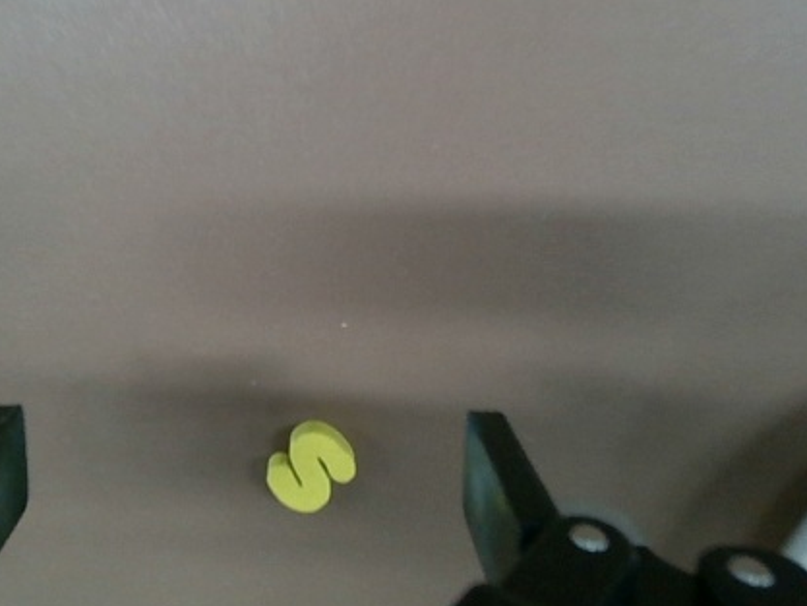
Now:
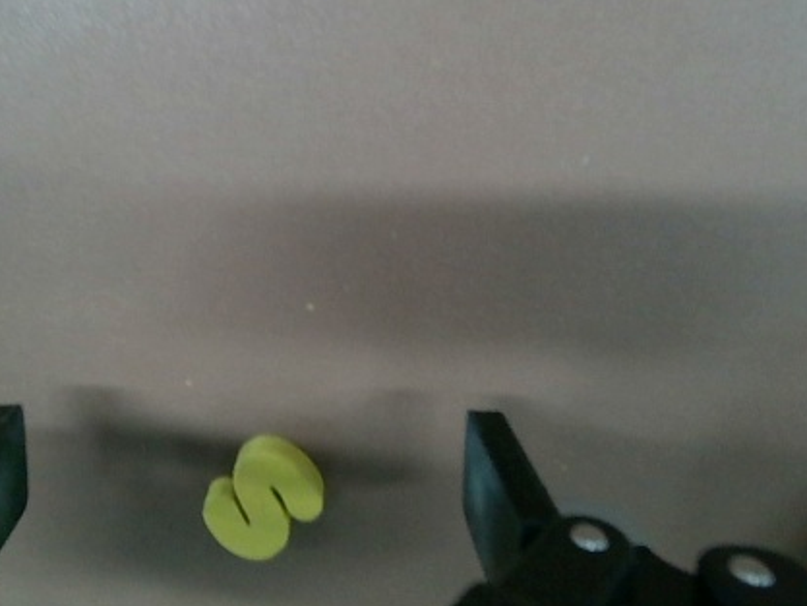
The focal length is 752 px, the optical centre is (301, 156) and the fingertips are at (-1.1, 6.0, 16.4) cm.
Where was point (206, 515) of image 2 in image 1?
[269, 480]
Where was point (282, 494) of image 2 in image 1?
[326, 463]
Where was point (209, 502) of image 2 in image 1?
[271, 471]
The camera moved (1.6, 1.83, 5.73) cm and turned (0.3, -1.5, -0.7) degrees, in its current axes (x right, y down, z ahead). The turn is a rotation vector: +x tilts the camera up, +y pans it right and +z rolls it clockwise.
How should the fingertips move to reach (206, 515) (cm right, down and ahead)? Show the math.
In image 1: (269, 480)
Lens distortion: small
With the camera's turn undone = (269, 480) rotated by (-0.3, 1.5, 0.7) degrees = (285, 484)
Shift in x = 285 - 206 = 79 px
Pixels from centre = 285 - 301 = -16 px
Depth = (focal length * move right - pixels from centre * move ahead) / shift = (752 * 1.6 - (-16) * 5.73) / 79 = (1203.2 - (-91.68)) / 79 = 1294.88 / 79 = 16.4 cm
Right of the camera = (x - centre x) * depth / focal length = (206 - 301) * 16.4 / 752 = -2.1 cm
Down from the camera = (y - centre y) * depth / focal length = (515 - 156) * 16.4 / 752 = 7.8 cm
From the fingertips = (right, down, depth) - fingertips = (-2.1, 7.8, 16.4) - (-1.1, 6.0, 16.4) = (-1.0, 1.8, 0.0) cm
If I closed now, would that point be between the fingertips? no
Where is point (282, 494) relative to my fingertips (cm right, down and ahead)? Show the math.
In image 1: (326, 463)
Lens distortion: small
With the camera's turn undone = (326, 463) rotated by (-0.3, 1.5, 0.7) degrees = (342, 468)
Shift in x = 342 - 282 = 60 px
Pixels from centre = 342 - 301 = 41 px
Depth = (focal length * move right - pixels from centre * move ahead) / shift = (752 * 1.6 - 41 * 5.73) / 60 = (1203.2 - 234.93) / 60 = 968.27 / 60 = 16.1 cm
Right of the camera = (x - centre x) * depth / focal length = (282 - 301) * 16.1 / 752 = -0.4 cm
Down from the camera = (y - centre y) * depth / focal length = (494 - 156) * 16.1 / 752 = 7.2 cm
From the fingertips = (right, down, depth) - fingertips = (-0.4, 7.2, 16.1) - (-1.1, 6.0, 16.4) = (0.7, 1.2, -0.3) cm
If I closed now, would that point be between the fingertips? maybe
